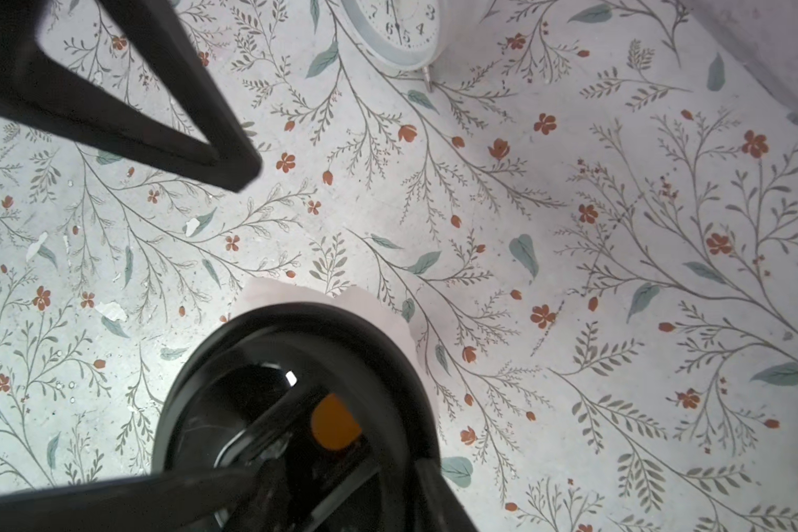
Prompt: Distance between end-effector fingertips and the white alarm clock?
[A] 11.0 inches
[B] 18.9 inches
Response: [A] 11.0 inches

